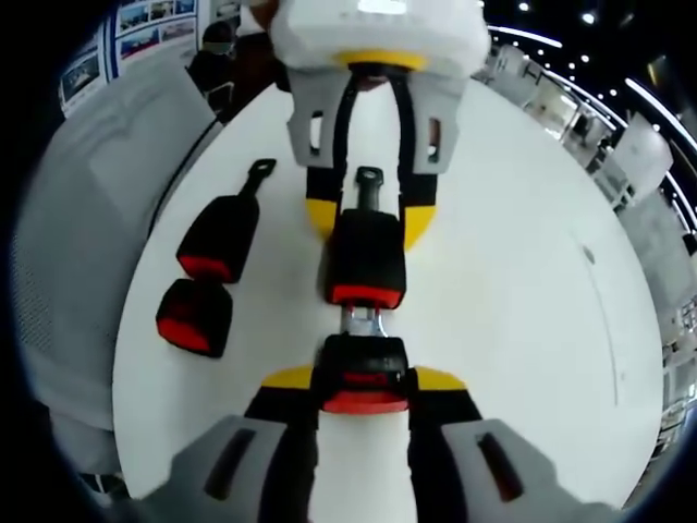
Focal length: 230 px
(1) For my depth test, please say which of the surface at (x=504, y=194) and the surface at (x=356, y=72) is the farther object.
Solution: the surface at (x=504, y=194)
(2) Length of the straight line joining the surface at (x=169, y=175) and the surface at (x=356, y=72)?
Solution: 27.8 cm
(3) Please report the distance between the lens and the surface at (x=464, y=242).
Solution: 20.3 cm
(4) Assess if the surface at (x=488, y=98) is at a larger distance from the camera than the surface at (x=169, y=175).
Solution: yes
